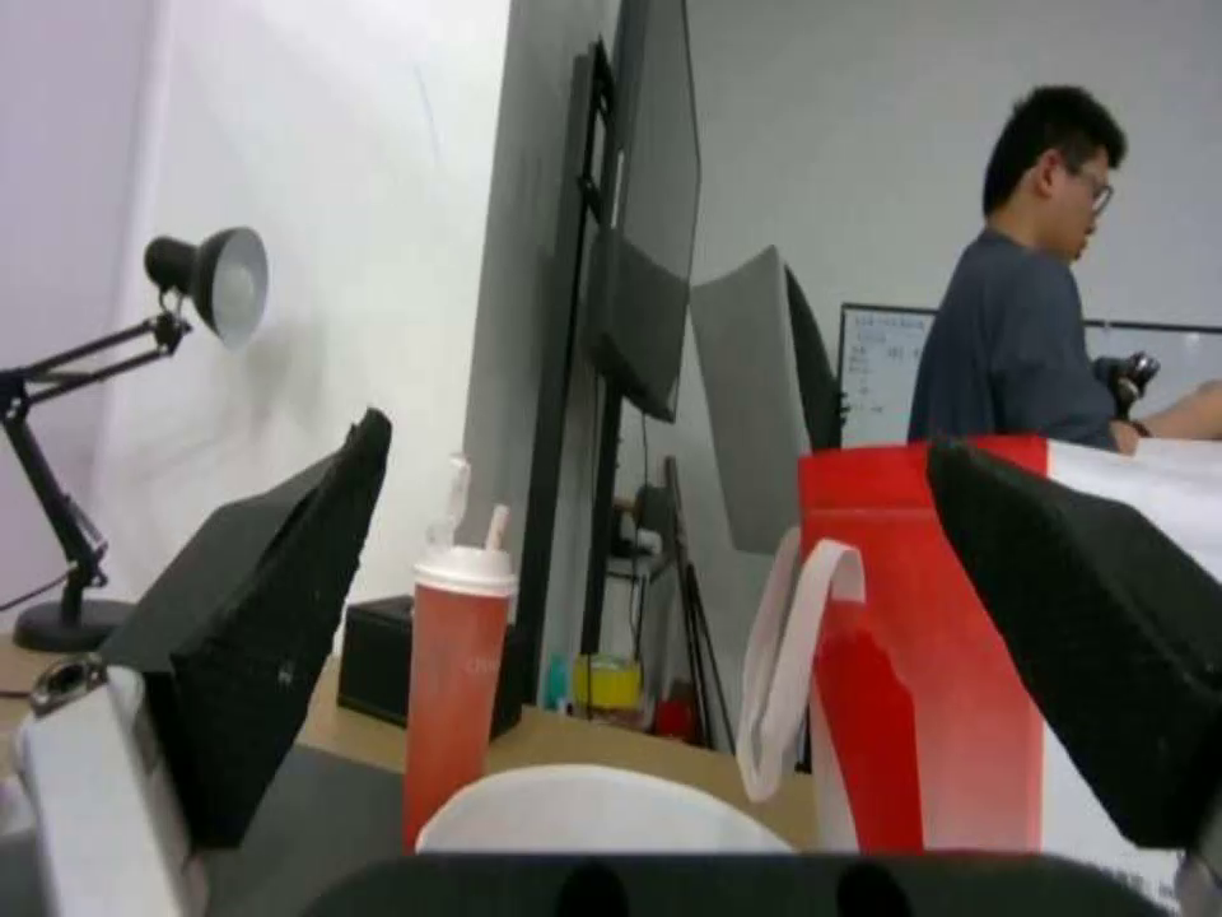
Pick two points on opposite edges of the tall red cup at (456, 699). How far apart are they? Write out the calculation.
True span ~ 6.8 cm
Edges: (409, 697), (493, 702)
Apparent span = sqrt((493 - 409)**2 + (702 - 697)**2) = 84 px
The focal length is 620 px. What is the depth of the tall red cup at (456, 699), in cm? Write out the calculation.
Distance from the camera = focal length * true span / apparent span = 620 * 6.8 / 84 = 50.2 cm
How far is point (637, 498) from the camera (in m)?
2.509
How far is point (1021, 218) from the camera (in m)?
1.080
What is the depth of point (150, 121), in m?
1.069
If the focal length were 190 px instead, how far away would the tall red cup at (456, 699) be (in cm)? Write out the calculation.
Distance from the camera = focal length * true span / apparent span = 190 * 6.8 / 84 = 15.4 cm
